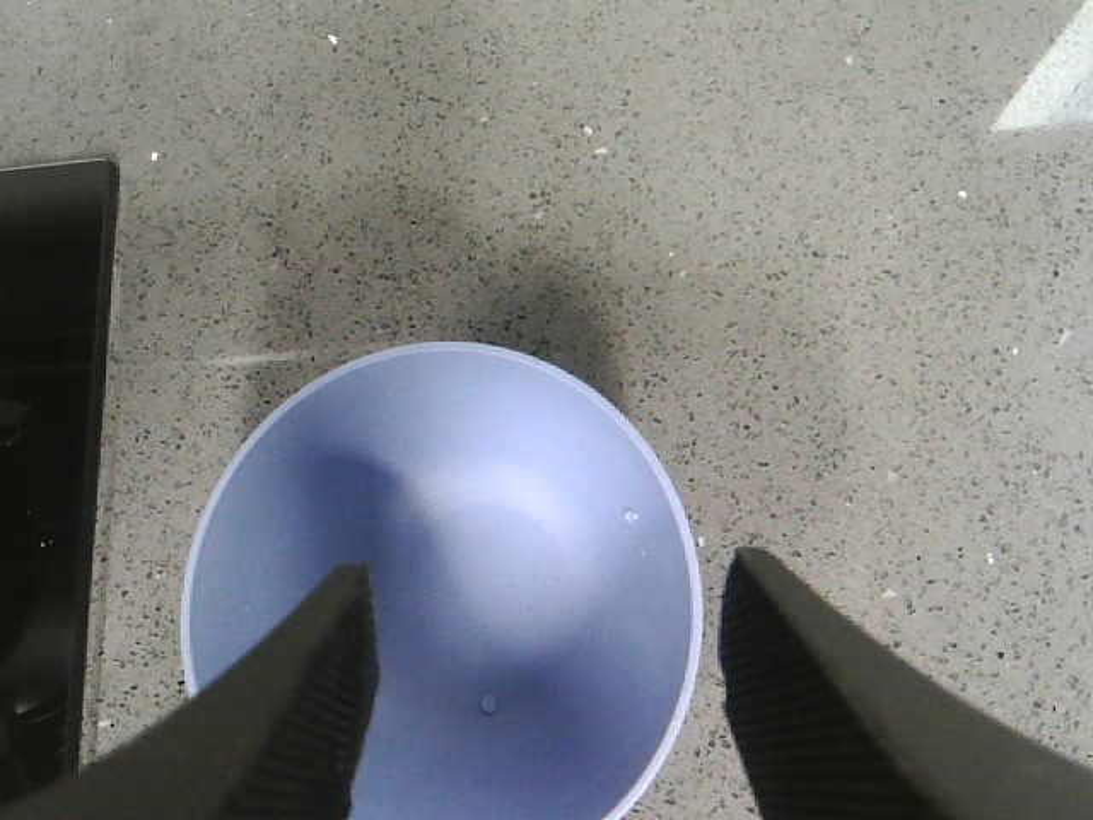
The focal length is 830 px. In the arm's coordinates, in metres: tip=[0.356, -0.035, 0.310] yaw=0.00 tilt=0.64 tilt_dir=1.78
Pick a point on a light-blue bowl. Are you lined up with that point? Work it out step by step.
Light-blue bowl: pixel (514, 516)
Where the gripper would land, going straight down: (629, 618)
Gap right in the image ≈ -0.040 m
Gap up in the image ≈ 0.036 m
Image right, in the arm's axes = (cos(yaw), sin(yaw)) = (cos(0.00), sin(0.00)) = (1.000, 0.000)
Image up, in the arm's axes = (-sin(yaw), cos(yaw)) = (0.000, 1.000)
Move = gap right * image right + gap up * image up = -0.040 * (1.000, 0.000) + 0.036 * (0.000, 1.000) = (-0.040, 0.036) m
New position = tip + move = (0.356, -0.035) + (-0.040, 0.036) = (0.316, 0.001) m
Length of the move = sqrt((-0.040)^2 + 0.036^2) = 0.054 m
Lined up (within 0.02 m)? 0.054 >= 0.02, so no
